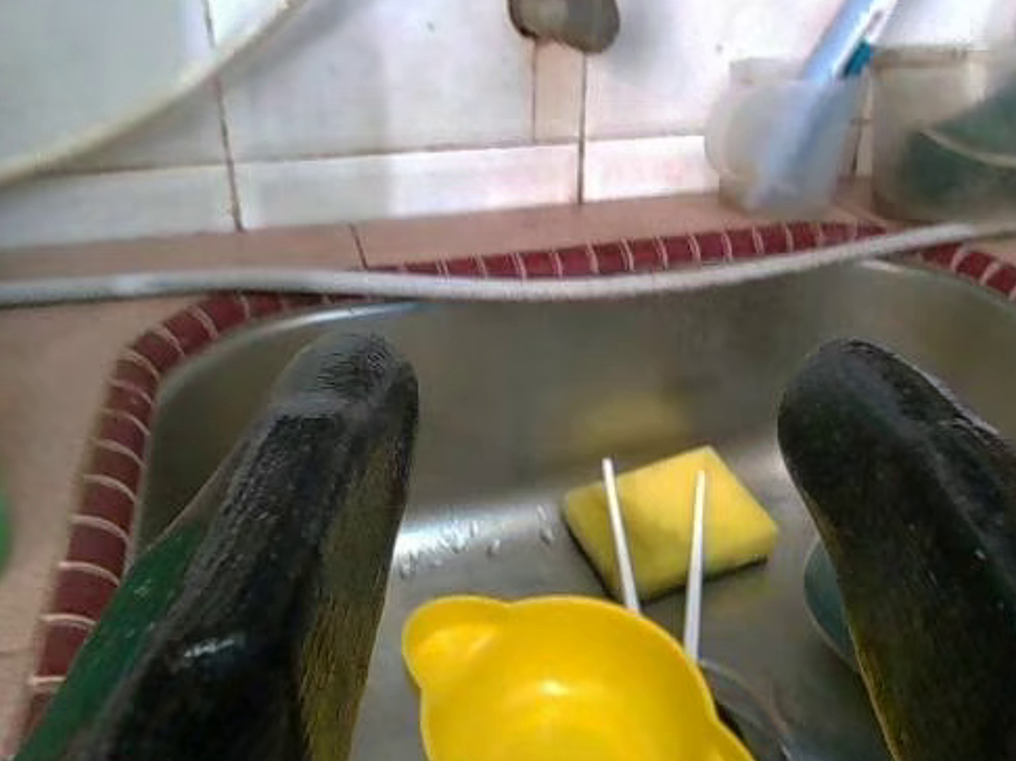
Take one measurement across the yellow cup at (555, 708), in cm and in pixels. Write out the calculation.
Actual size ≈ 10.6 cm
Opposite edges: (421, 708), (713, 708)
Apparent size = 713 - 421 = 292 px
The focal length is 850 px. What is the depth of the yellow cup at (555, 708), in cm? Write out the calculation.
Depth = focal length · actual size / apparent size = 850 · 10.6 / 292 = 30.9 cm
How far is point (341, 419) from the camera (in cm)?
7.7
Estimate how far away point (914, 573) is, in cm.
7.4
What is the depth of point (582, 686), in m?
0.342
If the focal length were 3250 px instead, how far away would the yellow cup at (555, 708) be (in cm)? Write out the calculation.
Depth = focal length · actual size / apparent size = 3250 · 10.6 / 292 = 118.0 cm
